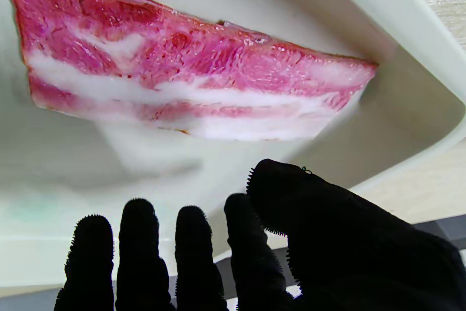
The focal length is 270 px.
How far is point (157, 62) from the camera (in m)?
0.112
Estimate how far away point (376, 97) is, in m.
0.148
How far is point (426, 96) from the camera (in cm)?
12.6
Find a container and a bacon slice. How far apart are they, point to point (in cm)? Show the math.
Container: at (25, 168), depth ≈ 16.3 cm
Bacon slice: at (131, 62), depth ≈ 11.0 cm
Offset in the image plane ≈ 9.1 cm
Depth offset = 16.3 - 11.0 = 5.3 cm
Distance = √(offset in the image plane² + depth offset²) = √(9.1² + 5.3²) = 10.5 cm
